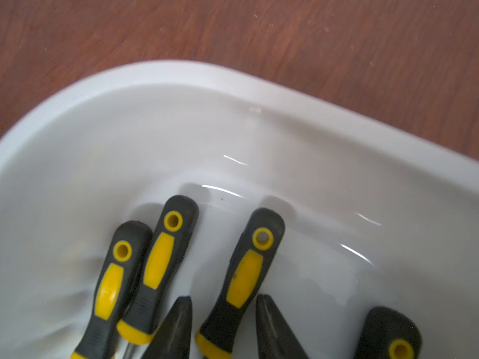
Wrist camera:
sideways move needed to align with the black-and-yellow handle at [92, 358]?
5.7 cm left
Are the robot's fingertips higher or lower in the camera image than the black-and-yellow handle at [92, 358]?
higher
